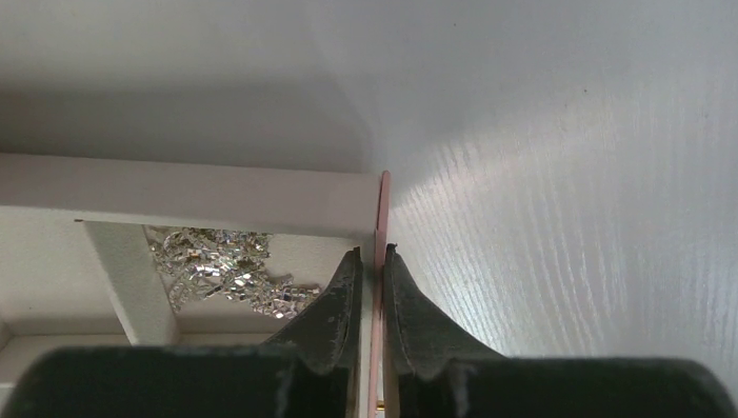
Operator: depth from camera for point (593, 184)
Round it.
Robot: 15 centimetres, roughly.
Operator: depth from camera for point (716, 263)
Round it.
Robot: 17 centimetres, roughly.
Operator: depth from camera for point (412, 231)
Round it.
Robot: 17 centimetres, roughly.
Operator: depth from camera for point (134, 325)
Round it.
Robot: 17 centimetres, roughly.
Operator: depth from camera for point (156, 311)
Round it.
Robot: 18 centimetres, roughly.
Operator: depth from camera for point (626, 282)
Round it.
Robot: 18 centimetres, roughly.
